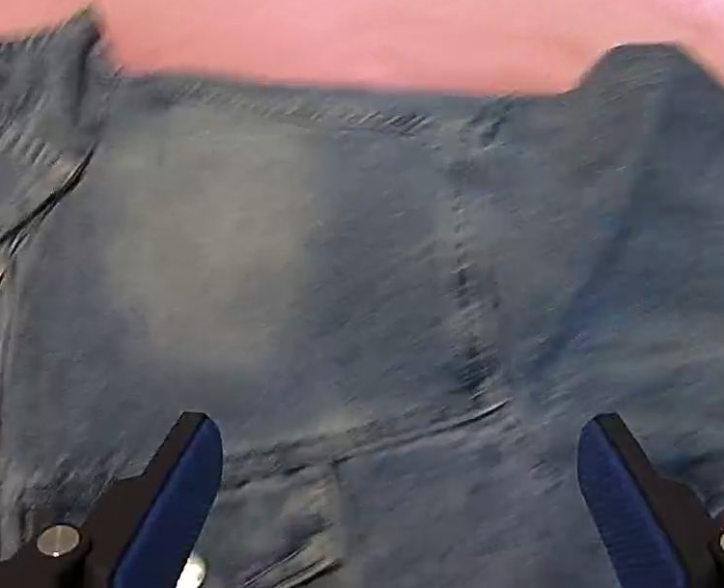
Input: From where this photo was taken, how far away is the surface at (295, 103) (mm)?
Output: Roughly 260 mm.
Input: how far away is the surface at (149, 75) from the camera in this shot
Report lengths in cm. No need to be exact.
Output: Roughly 28 cm.
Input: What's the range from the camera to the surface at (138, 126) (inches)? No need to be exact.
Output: Roughly 10 in.
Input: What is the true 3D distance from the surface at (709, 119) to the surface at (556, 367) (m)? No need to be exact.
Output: Roughly 0.13 m.
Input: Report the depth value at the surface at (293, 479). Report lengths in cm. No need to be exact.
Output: Roughly 17 cm.
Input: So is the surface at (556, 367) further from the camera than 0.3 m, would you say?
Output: No.
